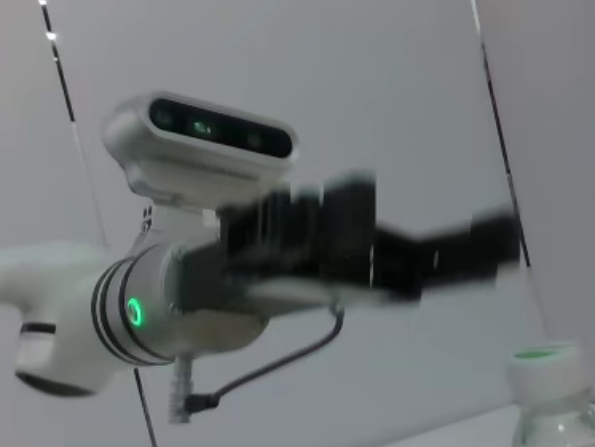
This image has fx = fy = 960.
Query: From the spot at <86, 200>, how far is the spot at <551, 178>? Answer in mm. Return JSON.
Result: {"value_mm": 421}
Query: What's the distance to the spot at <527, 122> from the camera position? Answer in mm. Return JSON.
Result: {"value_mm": 897}
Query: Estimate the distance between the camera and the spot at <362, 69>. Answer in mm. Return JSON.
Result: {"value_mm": 920}
